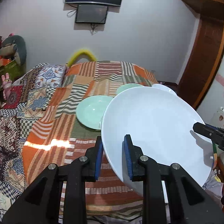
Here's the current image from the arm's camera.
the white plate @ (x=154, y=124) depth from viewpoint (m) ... 0.16
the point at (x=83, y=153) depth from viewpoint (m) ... 0.27
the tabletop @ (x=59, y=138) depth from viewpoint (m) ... 0.29
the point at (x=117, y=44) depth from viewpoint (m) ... 1.35
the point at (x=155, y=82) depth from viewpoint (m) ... 0.78
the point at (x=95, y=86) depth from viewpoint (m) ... 0.56
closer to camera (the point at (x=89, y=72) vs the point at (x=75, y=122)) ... point at (x=75, y=122)
